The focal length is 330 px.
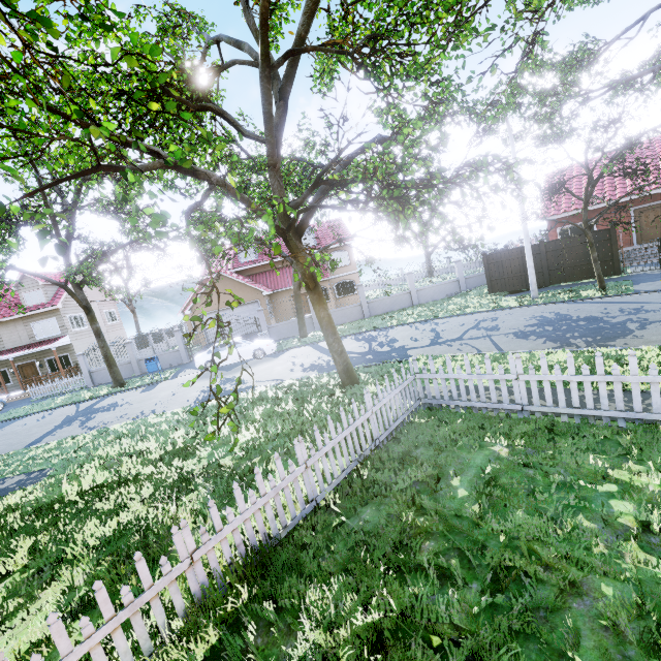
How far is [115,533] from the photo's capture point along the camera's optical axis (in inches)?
208

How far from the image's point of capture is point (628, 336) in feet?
29.3

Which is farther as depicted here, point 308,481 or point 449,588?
point 308,481

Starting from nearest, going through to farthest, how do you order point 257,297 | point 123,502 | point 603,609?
1. point 603,609
2. point 123,502
3. point 257,297

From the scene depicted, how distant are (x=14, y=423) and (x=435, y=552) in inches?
892

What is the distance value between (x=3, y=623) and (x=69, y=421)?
13098 millimetres

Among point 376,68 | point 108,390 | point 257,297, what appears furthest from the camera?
point 257,297

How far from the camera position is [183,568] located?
3.36m

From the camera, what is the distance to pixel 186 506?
5.57 meters

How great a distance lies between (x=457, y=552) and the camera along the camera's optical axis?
11.6 ft

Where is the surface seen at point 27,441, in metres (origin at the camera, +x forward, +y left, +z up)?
(13.32, 12.22, -4.47)

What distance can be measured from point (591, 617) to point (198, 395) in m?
13.7

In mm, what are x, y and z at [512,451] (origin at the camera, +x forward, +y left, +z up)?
(4977, -2745, -1827)

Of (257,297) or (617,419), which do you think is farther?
(257,297)

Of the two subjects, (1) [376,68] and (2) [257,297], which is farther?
(2) [257,297]

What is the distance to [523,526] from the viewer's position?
11.9 ft

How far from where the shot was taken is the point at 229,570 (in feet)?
12.1

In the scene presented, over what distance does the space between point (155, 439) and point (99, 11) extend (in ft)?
30.3

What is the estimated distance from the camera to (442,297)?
79.8ft

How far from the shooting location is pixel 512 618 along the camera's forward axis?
2.77 m

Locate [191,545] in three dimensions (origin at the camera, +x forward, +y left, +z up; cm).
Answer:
(346, 145, -225)

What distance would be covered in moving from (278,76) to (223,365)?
1383cm

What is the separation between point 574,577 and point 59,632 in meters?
4.38
